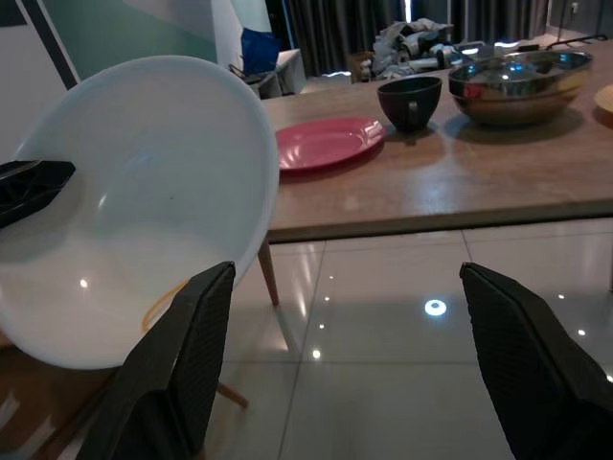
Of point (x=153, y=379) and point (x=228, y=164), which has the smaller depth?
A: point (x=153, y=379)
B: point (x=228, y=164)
A
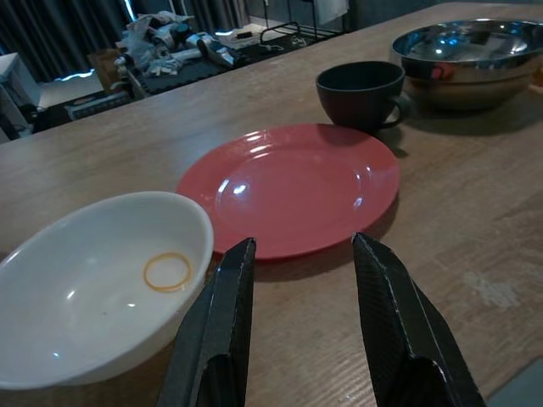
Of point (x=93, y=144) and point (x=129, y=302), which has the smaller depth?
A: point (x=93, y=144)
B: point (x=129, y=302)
B
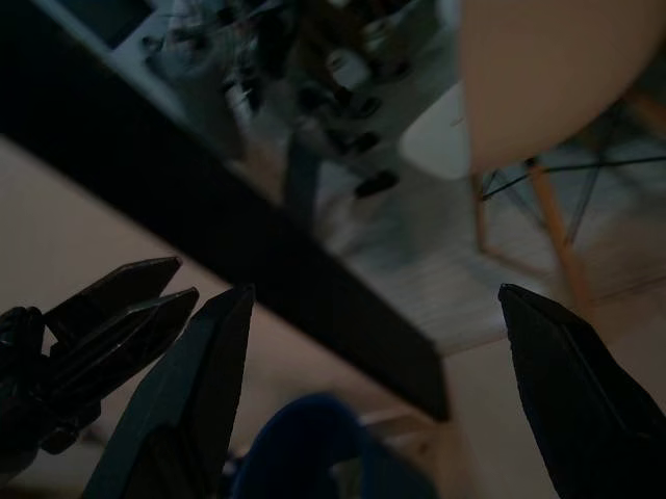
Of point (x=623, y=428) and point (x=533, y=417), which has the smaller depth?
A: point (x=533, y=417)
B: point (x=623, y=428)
B
